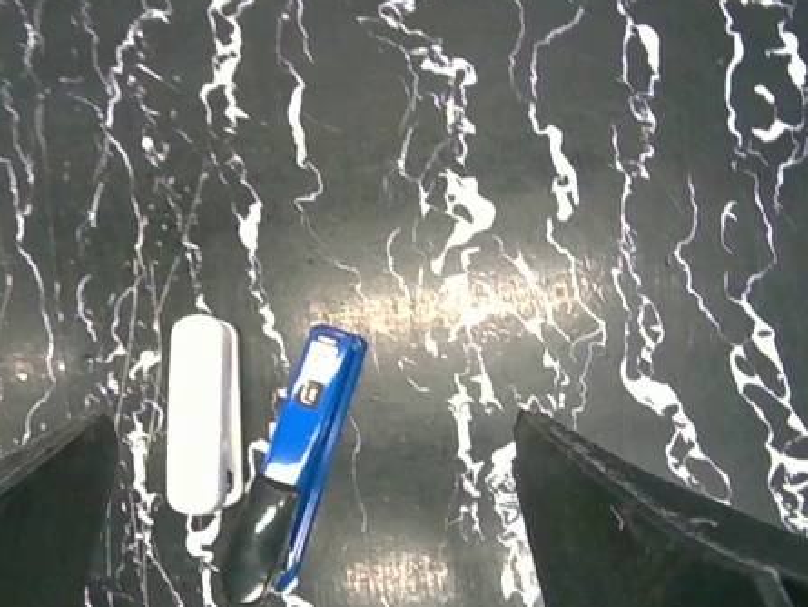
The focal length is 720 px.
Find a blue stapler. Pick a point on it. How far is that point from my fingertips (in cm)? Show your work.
Where the fingertips would meet: at (311, 431), depth: about 14.9 cm
Blue stapler: at (267, 547), depth: about 34.8 cm
Forward = object depth - fingertip depth = 34.8 - 14.9 = 19.9 cm
Right of the fingertips: about -2.3 cm
Down from the fingertips: about 8.4 cm
Total distance = sqrt(forward^2 + right^2 + down^2) = sqrt(19.9^2 + (-2.3)^2 + 8.4^2) = 21.7 cm
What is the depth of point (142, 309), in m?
0.429
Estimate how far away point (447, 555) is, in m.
0.391
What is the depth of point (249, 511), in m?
0.353
